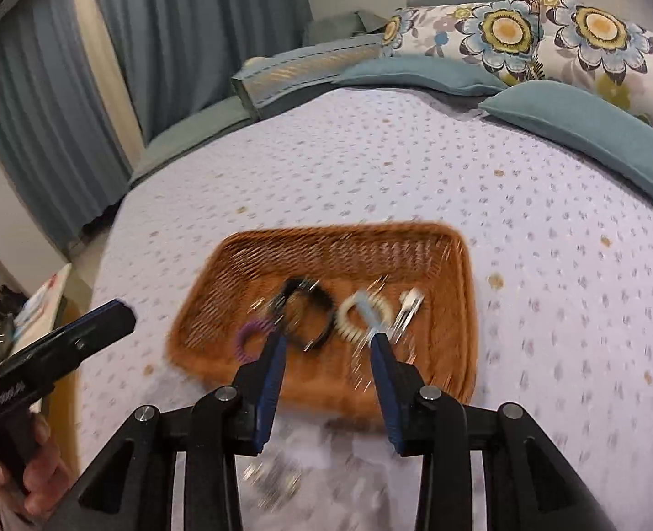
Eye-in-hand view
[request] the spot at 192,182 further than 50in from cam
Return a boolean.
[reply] False
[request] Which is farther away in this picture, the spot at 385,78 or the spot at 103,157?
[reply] The spot at 103,157
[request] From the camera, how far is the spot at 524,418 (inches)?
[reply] 2.4in
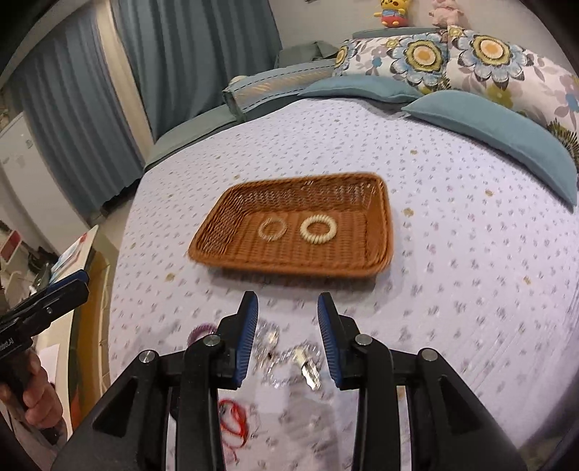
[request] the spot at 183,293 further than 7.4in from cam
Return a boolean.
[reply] True
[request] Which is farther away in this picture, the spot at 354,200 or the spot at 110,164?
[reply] The spot at 110,164
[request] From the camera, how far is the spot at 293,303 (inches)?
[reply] 11.3in
